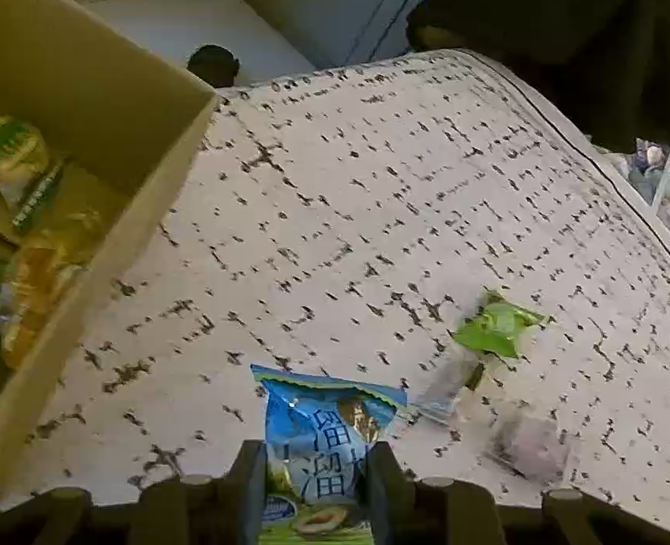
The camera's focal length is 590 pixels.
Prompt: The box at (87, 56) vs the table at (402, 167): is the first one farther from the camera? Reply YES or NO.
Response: NO

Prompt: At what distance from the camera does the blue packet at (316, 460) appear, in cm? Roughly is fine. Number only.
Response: 13

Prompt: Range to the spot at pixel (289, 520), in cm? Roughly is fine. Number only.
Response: 13

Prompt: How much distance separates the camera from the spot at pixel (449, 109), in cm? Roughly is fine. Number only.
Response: 53

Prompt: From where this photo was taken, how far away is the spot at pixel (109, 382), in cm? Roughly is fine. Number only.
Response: 25

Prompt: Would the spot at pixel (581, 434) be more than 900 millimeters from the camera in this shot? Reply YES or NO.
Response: NO

